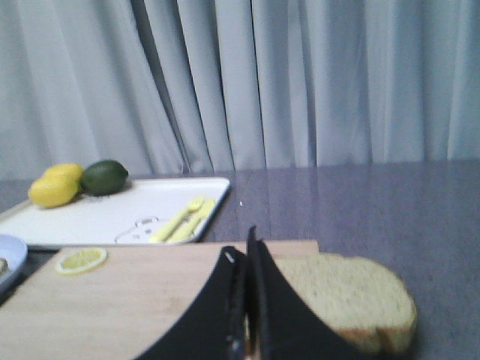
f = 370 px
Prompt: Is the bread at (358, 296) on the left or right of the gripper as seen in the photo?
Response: That's right.

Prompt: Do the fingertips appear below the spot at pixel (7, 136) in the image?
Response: Yes.

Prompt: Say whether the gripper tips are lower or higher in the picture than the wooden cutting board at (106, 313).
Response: The gripper tips are higher in the picture.

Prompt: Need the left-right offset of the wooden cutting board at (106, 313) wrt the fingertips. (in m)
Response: Something like 0.13 meters to the left.

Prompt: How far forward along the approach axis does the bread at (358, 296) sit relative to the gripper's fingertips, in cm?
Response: About 15 centimeters, forward only.

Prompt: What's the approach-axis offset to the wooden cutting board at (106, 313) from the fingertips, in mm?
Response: Still 176 millimeters.

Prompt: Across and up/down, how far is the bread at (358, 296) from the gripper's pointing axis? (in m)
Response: Move the gripper 0.10 meters to the right and 0.13 meters down.

